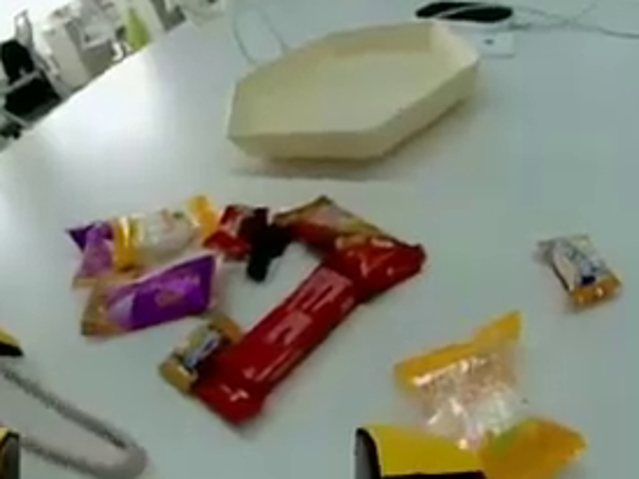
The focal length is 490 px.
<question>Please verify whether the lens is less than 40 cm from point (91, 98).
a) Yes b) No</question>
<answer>b) No</answer>
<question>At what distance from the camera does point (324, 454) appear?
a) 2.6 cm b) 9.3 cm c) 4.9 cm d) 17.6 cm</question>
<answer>d) 17.6 cm</answer>
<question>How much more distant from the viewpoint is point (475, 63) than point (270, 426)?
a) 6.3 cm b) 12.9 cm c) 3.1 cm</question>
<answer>b) 12.9 cm</answer>
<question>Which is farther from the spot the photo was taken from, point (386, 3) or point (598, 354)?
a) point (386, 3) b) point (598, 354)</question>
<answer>a) point (386, 3)</answer>
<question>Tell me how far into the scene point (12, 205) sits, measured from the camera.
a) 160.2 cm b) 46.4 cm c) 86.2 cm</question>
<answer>b) 46.4 cm</answer>
